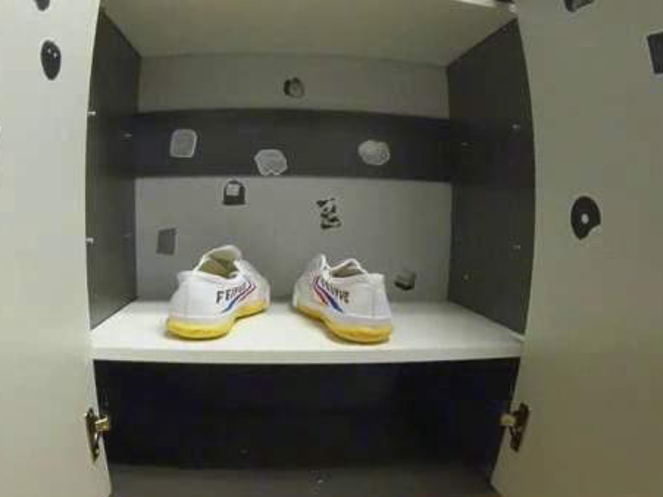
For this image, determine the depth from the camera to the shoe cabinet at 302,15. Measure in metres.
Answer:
about 0.544 metres
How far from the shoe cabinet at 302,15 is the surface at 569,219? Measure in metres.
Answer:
about 0.421 metres
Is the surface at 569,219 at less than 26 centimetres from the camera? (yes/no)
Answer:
no
